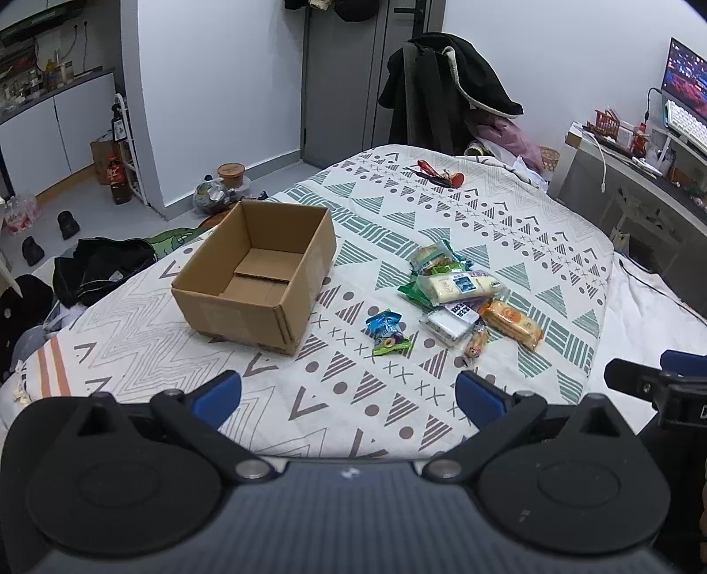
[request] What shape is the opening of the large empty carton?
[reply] Roughly rectangular
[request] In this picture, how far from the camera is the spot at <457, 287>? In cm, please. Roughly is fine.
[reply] 43
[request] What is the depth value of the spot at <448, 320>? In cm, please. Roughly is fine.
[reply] 42
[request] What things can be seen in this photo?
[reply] There is an open cardboard box, several packaged food items, a pair of red-handled tools or glasses, a patterned cloth, dark clothes, shoes, a bottle, and a desk with a screen and keyboard.
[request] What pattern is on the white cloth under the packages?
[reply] Striped triangles, dots, crosses and zigzag lines
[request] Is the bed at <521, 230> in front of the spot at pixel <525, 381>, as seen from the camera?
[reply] No
